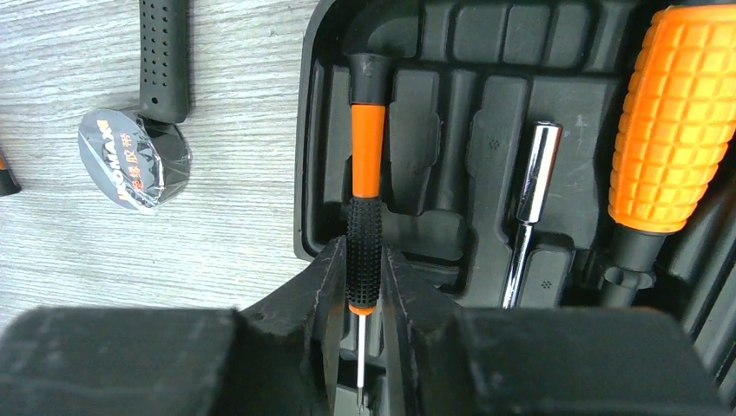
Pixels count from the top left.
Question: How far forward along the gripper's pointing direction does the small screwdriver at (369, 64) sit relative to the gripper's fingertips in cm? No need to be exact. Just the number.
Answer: 3

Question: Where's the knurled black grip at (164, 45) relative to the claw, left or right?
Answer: left

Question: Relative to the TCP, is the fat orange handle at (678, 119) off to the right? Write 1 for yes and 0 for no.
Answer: 1

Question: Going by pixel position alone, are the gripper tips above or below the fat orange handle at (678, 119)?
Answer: below

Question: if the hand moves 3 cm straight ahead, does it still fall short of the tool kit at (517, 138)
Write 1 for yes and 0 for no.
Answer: 0

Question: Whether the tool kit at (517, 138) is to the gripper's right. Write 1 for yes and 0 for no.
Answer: 1

